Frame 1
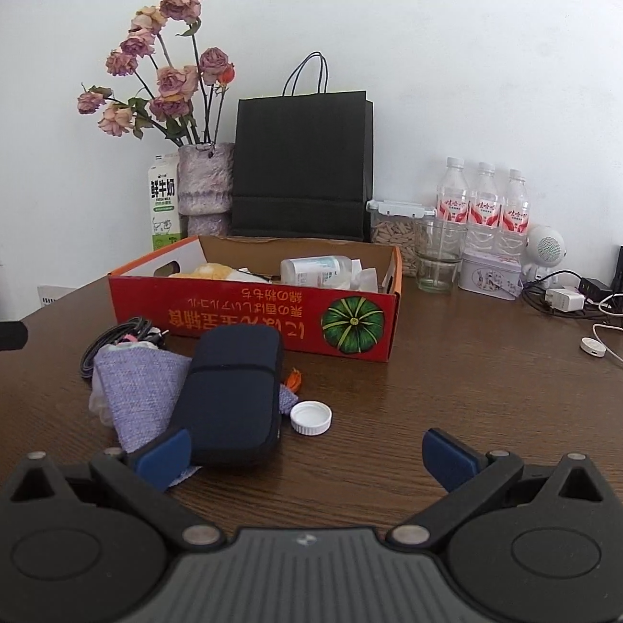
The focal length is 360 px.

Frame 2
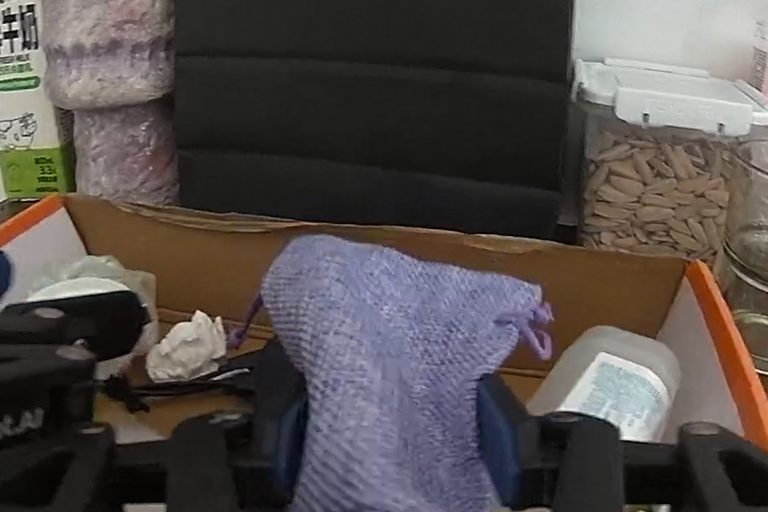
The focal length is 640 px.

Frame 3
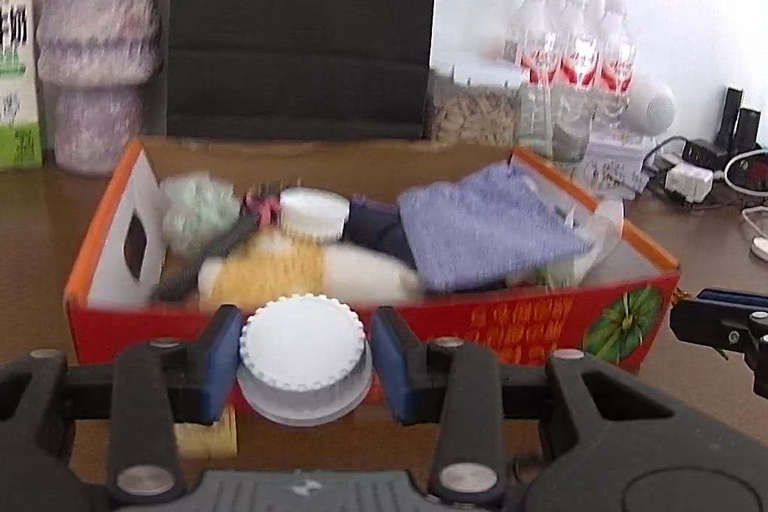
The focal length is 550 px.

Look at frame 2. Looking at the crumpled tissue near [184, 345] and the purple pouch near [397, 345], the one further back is the crumpled tissue.
